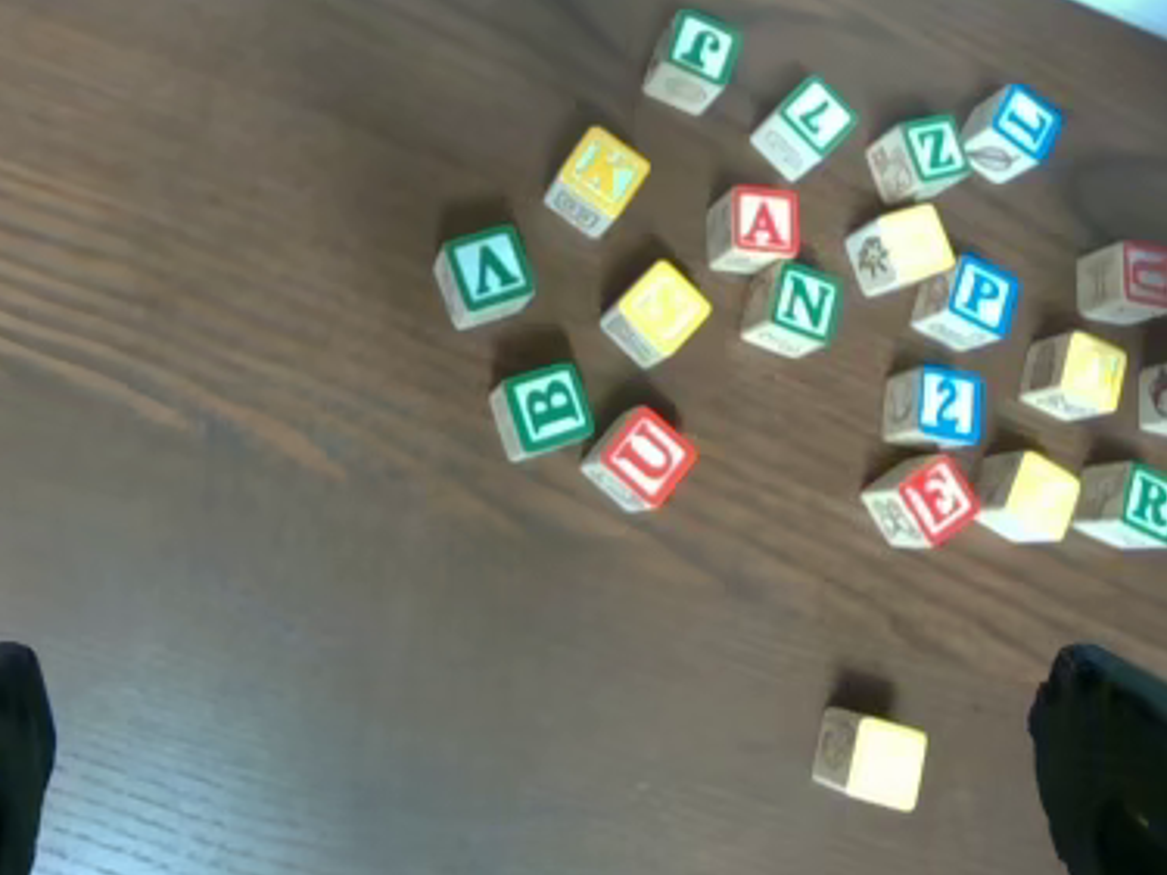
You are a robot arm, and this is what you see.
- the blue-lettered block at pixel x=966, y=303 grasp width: 4.0 centimetres
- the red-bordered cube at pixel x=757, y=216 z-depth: 43.2 centimetres
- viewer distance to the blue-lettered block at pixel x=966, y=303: 44.6 centimetres
